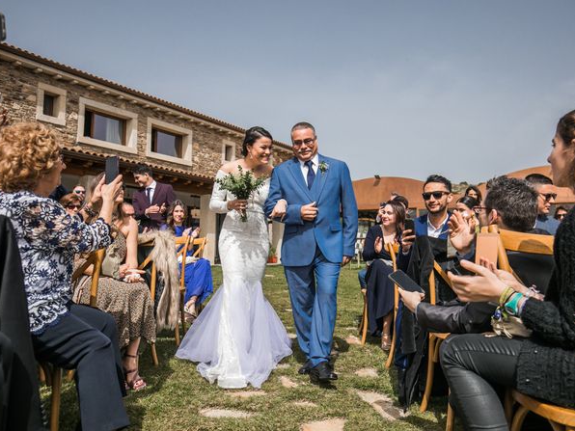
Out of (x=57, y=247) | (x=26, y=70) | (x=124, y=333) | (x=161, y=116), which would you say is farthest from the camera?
(x=161, y=116)

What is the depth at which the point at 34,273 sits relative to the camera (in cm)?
208

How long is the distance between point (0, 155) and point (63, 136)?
13112 mm

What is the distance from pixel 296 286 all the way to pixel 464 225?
176 centimetres

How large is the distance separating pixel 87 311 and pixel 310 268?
199cm

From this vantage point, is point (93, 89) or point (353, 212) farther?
point (93, 89)

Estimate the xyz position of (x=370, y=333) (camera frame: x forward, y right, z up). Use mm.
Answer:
(4990, 1004, -1414)

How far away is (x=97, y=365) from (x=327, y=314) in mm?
2050

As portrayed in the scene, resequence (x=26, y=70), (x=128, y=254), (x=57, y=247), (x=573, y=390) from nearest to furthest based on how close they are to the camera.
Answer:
(x=573, y=390), (x=57, y=247), (x=128, y=254), (x=26, y=70)

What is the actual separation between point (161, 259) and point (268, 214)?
1.27 metres

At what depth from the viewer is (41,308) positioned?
6.72 ft

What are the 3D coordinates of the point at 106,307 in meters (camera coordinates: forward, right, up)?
(3.41, -1.46, -0.74)

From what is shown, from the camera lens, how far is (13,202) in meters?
2.04

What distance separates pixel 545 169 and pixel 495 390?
9476 mm

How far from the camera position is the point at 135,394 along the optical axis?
320 centimetres

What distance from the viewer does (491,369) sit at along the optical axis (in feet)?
5.69

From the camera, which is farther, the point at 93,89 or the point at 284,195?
the point at 93,89

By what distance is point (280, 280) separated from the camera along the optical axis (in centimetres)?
1243

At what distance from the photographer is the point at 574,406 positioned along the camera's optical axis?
1.49 metres

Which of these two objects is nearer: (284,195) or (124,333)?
(124,333)

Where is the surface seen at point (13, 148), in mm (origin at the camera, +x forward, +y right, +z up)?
(2112, -1364, 337)

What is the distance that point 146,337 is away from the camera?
3.67 meters

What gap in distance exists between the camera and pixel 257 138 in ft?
13.5
